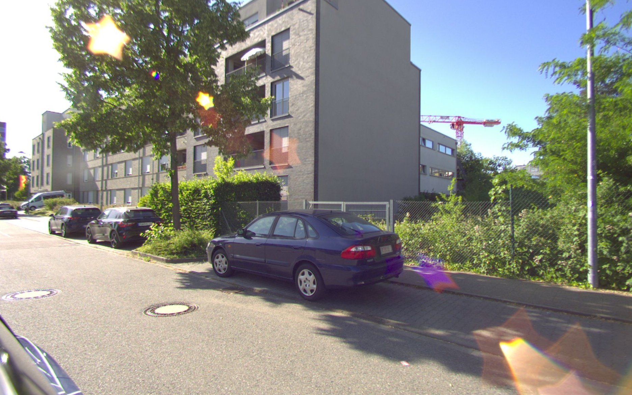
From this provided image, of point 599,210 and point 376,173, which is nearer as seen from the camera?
point 599,210

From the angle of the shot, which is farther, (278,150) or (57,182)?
(57,182)

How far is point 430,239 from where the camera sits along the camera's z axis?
29.6 ft

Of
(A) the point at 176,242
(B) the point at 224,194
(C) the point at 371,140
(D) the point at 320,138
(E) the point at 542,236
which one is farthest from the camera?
(C) the point at 371,140

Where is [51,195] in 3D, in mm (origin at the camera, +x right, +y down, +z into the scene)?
(-37661, -273, 47663)

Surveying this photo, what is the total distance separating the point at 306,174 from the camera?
18.9m

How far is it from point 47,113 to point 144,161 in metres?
35.1

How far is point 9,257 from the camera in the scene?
9623mm

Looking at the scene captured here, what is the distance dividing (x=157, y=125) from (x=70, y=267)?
4.77 m

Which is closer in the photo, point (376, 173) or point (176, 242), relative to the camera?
point (176, 242)

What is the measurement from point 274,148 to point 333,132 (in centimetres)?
382

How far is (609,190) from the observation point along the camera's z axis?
8673mm

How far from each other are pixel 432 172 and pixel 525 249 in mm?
32360

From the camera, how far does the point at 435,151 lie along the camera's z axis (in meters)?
38.6

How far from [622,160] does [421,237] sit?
535cm

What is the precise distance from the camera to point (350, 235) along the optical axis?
205 inches

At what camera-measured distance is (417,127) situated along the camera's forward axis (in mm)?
28897

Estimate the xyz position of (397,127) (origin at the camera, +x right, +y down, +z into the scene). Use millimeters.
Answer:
(6351, -5286, 26183)

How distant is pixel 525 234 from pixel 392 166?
1835 centimetres

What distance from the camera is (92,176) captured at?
149 feet

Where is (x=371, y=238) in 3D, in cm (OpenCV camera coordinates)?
(84, 60, 508)

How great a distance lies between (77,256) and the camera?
10.1 meters

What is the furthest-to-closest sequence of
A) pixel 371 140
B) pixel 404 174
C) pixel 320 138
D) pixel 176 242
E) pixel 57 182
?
pixel 57 182 → pixel 404 174 → pixel 371 140 → pixel 320 138 → pixel 176 242
